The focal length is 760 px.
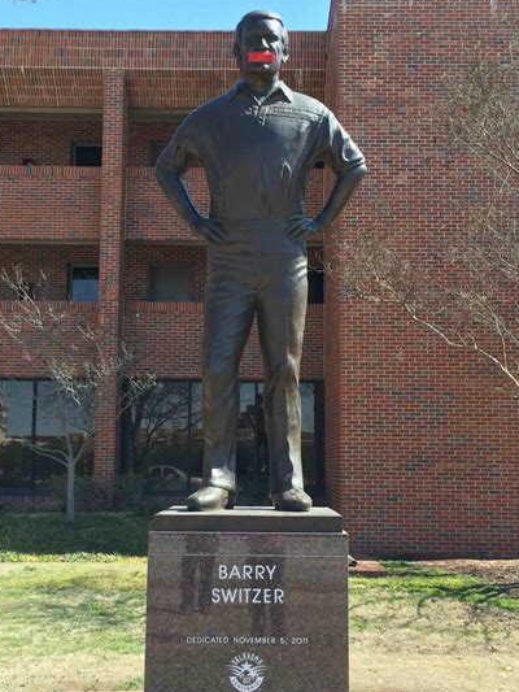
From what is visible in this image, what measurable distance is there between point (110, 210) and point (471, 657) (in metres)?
11.9

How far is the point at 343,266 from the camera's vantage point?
11054mm

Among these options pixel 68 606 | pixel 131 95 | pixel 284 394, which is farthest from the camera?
pixel 131 95

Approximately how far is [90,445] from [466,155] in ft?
31.4

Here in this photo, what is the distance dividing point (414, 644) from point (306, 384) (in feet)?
31.2

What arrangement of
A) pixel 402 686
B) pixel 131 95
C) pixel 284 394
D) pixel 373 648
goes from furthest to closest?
pixel 131 95
pixel 373 648
pixel 402 686
pixel 284 394

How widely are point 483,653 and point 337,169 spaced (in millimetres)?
4308

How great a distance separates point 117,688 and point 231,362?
8.70 ft

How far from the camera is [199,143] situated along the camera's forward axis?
4.46 m

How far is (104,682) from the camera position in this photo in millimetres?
5402

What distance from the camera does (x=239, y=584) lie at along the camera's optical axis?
3.70 m

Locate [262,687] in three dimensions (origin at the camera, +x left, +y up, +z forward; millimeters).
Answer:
(-16, -1648, 3598)

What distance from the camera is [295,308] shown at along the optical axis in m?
4.30

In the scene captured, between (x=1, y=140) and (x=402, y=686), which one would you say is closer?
(x=402, y=686)

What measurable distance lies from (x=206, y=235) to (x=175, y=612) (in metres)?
2.06

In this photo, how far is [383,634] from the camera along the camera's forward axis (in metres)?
6.84

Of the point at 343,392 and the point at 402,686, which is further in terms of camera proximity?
the point at 343,392

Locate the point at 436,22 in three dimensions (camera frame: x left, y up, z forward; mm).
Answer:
(-2835, 5167, 12267)

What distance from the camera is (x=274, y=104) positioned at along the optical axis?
4.38 m

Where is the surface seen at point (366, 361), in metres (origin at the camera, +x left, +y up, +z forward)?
(-1.64, -0.24, 11.56)

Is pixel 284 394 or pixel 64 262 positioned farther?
pixel 64 262

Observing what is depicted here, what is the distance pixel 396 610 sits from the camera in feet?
24.9

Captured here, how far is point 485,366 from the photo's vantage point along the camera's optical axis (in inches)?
452
